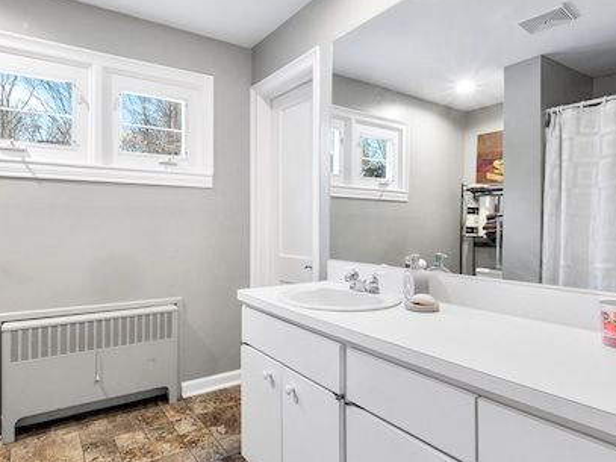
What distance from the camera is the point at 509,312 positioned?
1.42 meters

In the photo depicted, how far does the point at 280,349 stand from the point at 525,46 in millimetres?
1370

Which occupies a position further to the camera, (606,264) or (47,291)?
(47,291)

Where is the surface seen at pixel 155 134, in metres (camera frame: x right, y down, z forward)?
(-1.01, -0.63, 2.39)

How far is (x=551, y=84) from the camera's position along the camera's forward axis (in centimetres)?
136

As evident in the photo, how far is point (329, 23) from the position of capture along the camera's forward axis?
6.91 feet

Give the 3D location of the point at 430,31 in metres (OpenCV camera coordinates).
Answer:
(0.49, -0.83, 1.67)

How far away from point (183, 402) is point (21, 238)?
1.39 m

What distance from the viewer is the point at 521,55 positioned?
1.41 metres

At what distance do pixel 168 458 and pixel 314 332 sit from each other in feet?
3.75

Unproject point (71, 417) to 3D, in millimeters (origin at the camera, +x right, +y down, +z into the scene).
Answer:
(-1405, 1103, 2097)

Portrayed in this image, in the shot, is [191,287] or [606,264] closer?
[606,264]

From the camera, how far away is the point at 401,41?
178 centimetres

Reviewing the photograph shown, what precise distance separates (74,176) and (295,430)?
1795 millimetres

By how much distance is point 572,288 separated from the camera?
1.29 m

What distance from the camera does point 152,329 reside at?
2.27 meters

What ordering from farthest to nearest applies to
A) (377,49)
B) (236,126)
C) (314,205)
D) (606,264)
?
(236,126)
(314,205)
(377,49)
(606,264)

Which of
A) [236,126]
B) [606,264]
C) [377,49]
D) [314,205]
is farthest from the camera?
[236,126]

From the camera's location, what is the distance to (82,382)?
2016 millimetres

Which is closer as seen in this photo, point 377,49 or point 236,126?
point 377,49

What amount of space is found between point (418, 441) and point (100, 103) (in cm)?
231

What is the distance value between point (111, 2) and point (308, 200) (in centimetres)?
166

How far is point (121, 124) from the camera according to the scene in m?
2.26
